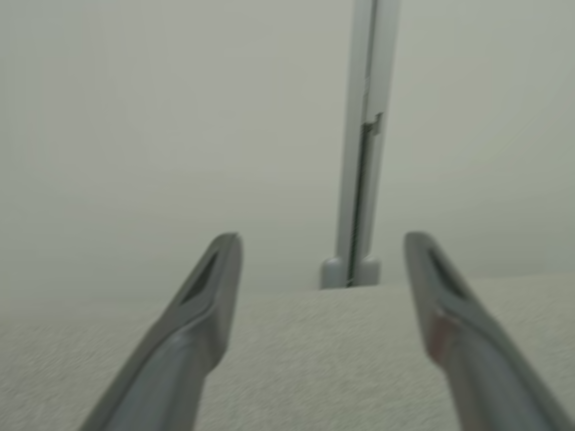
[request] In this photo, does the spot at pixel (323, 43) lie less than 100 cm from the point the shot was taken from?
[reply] Yes.
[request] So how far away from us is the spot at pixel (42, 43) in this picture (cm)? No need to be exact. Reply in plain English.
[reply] From the lens, the spot at pixel (42, 43) is about 56 cm away.
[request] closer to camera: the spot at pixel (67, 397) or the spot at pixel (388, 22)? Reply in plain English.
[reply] Checking the spot at pixel (67, 397) against the spot at pixel (388, 22), the one with less depth is the spot at pixel (67, 397).
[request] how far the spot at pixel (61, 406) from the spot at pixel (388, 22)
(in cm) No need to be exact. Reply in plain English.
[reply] Between the spot at pixel (61, 406) and the spot at pixel (388, 22), the distance is 61 cm.
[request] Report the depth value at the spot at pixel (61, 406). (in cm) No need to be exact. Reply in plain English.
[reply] The spot at pixel (61, 406) has a depth from the camera of 28 cm.
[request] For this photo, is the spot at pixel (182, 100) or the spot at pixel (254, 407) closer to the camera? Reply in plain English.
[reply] Checking the spot at pixel (182, 100) against the spot at pixel (254, 407), the one with less depth is the spot at pixel (254, 407).
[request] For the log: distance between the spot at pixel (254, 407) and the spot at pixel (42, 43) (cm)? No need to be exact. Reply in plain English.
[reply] The spot at pixel (42, 43) lies at a distance from the spot at pixel (254, 407) of about 54 cm.
